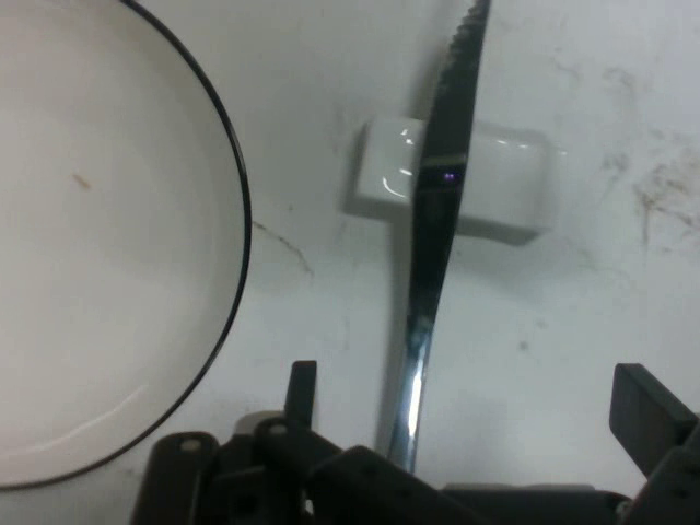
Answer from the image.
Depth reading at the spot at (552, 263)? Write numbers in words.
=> Twenty-five centimetres
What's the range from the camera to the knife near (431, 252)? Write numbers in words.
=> Twenty-four centimetres
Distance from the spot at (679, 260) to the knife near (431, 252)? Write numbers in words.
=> Nine centimetres
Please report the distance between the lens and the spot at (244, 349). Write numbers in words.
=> Twenty-five centimetres
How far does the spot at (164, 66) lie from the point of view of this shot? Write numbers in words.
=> Twenty-four centimetres
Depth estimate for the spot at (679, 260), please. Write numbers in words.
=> Twenty-five centimetres
